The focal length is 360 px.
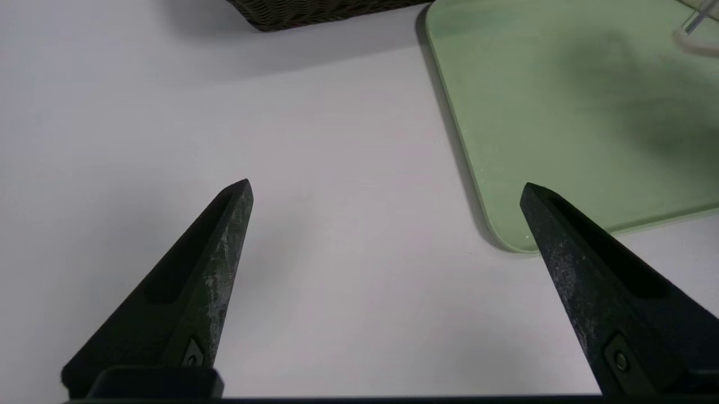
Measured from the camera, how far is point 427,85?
1.161 feet

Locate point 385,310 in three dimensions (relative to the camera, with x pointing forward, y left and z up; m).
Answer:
(0.300, -0.022, -0.088)

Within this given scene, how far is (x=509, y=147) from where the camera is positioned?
33.4 centimetres

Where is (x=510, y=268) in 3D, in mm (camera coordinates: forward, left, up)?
(309, -130, -55)

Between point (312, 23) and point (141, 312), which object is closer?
point (141, 312)

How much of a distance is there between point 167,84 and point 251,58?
0.09 meters

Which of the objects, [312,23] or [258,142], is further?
[312,23]

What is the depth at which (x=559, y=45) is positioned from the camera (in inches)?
14.29

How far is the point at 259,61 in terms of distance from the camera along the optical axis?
36.0cm

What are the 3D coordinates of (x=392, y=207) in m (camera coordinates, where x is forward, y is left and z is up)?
(0.322, -0.030, -0.003)

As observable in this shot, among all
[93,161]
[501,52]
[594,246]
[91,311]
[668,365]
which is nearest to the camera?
[668,365]

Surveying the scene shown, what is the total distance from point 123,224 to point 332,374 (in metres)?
0.22

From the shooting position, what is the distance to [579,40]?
36.4 centimetres

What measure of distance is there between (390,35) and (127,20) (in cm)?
27.4

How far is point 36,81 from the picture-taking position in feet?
1.16

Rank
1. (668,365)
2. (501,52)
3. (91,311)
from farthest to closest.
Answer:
1. (501,52)
2. (91,311)
3. (668,365)

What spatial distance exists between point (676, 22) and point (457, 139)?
268mm

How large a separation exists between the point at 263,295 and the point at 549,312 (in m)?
0.24

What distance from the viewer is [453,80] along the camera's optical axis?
35.2 centimetres

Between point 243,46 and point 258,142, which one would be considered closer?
point 258,142

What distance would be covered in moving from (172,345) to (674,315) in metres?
0.10

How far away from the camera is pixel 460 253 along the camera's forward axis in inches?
12.29

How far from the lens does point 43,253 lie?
0.31 meters
